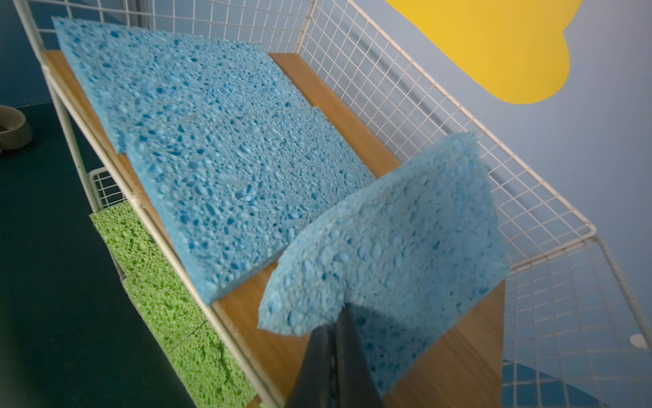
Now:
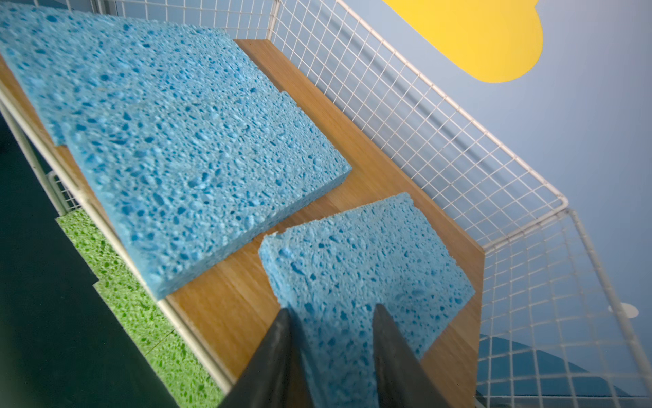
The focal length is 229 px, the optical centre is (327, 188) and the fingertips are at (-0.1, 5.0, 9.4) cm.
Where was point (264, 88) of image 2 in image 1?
[297, 102]
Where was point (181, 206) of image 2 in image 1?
[230, 217]
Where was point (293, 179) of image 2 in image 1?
[327, 193]
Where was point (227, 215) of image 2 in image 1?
[270, 227]
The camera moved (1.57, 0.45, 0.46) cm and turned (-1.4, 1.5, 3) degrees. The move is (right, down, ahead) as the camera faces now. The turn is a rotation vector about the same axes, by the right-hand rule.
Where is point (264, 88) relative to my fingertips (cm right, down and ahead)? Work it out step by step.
Same point in image 1: (297, 102)
Lens distortion: small
Corrected for the turn = (297, 102) rotated by (1.4, -1.5, -3) degrees = (286, 97)
Parallax in x = 286 − 264 = 22 px
Pixels from centre = 286 − 327 = -41 px
Depth = (focal length × move right − pixels from centre × move ahead) ÷ parallax = (229 × 1.57 − (-41) × 0.46) ÷ 22 = (359.53 − (-18.86)) ÷ 22 = 378.39 ÷ 22 = 17.2 cm
Right of the camera ≈ -4.7 cm
Down from the camera ≈ -7.0 cm
From the fingertips = (right, down, depth) − fingertips = (-4.7, -7.0, 17.2) − (-0.1, 5.0, 9.4) = (-4.6, -12.0, 7.8) cm
Between the fingers? no
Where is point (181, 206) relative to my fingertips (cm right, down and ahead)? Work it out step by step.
Same point in image 1: (230, 217)
Lens distortion: small
Corrected for the turn = (230, 217) rotated by (1.4, -1.5, -3) degrees = (225, 217)
Parallax in x = 225 − 181 = 44 px
Pixels from centre = 225 − 327 = -102 px
Depth = (focal length × move right − pixels from centre × move ahead) ÷ parallax = (229 × 1.57 − (-102) × 0.46) ÷ 44 = (359.53 − (-46.92)) ÷ 44 = 406.45 ÷ 44 = 9.2 cm
Right of the camera = (x − centre x) × depth ÷ focal length = (181 − 327) × 9.2 ÷ 229 = -5.9 cm
Down from the camera = (y − centre y) × depth ÷ focal length = (206 − 188) × 9.2 ÷ 229 = 0.7 cm
From the fingertips = (right, down, depth) − fingertips = (-5.9, 0.7, 9.2) − (-0.1, 5.0, 9.4) = (-5.8, -4.3, -0.2) cm
Between the fingers? no
